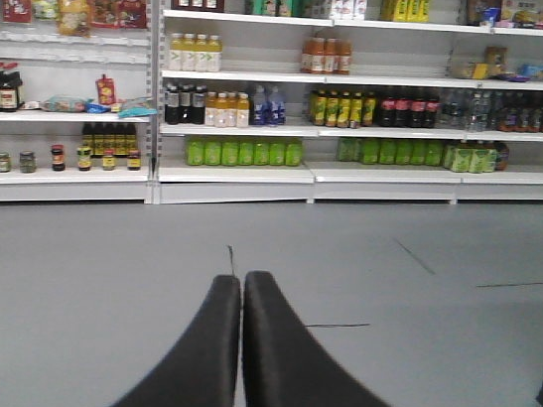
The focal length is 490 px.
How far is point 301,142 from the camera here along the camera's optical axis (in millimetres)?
2959

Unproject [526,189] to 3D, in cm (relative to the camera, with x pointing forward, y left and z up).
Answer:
(315.0, -156.5, 9.2)

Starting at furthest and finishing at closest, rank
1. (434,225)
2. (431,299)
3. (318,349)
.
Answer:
(434,225) > (431,299) > (318,349)

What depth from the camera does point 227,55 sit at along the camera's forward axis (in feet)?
9.440

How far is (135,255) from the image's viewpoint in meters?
2.125

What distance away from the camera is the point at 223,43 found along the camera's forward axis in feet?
9.328

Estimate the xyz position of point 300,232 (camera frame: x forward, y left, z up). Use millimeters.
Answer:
(2483, -142, -147)

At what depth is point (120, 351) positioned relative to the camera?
5.032 ft

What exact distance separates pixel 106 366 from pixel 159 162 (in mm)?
1610

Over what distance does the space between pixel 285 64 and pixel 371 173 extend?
0.847 meters

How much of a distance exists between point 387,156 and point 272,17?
1164mm

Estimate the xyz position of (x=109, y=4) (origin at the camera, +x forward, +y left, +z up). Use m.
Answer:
(2.626, 0.889, 1.095)

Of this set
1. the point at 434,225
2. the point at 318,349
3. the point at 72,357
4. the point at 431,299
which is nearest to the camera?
the point at 318,349

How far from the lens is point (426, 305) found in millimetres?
1956

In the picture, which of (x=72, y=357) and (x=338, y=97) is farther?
(x=338, y=97)

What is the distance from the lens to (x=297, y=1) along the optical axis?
8.928 feet

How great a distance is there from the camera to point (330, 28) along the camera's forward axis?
2.913 metres

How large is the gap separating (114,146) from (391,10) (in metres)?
1.753

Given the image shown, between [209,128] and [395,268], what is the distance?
122.6cm

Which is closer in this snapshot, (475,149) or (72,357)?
(72,357)

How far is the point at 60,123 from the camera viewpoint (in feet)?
9.181

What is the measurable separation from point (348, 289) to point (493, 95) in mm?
1840

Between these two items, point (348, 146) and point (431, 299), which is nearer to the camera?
point (431, 299)
